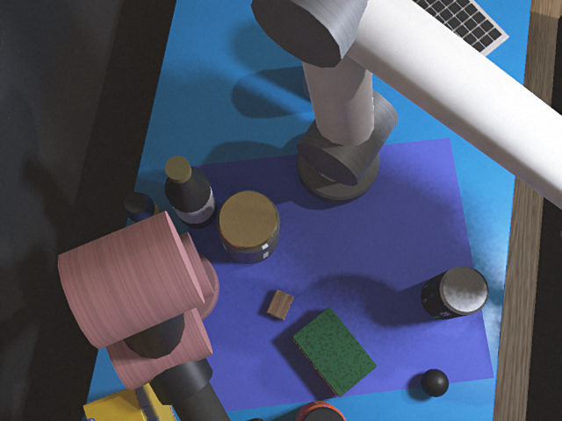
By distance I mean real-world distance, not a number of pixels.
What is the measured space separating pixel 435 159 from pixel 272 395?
1.449ft

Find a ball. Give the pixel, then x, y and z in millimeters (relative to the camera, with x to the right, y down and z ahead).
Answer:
(435, 382), at (217, 243, 928)

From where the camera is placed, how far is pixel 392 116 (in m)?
0.870

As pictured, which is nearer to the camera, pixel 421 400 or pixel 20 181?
pixel 20 181

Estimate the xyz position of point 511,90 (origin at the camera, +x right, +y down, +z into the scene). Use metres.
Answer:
(0.219, -0.114, 0.626)

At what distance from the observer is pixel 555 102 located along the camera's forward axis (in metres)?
1.772

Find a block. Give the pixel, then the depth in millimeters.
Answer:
(280, 304), 973 millimeters

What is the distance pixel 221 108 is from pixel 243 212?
0.797 ft

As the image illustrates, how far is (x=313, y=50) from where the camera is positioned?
0.606 m

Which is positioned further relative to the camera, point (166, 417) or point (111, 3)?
point (111, 3)

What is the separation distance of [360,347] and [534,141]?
42.5 centimetres

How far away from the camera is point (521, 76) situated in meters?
1.076

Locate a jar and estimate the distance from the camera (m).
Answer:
(248, 226), 0.880 m

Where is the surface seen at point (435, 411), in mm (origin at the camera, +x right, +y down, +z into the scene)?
(225, 293, 958)

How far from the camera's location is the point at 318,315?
95.4 centimetres

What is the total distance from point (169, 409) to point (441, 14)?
74.9 cm

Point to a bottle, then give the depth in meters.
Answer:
[190, 193], 0.848 meters

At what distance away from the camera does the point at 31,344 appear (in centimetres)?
104.1

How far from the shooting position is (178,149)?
103.9cm

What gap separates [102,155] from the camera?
4.091 feet

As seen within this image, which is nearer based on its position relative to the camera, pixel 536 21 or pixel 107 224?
pixel 107 224
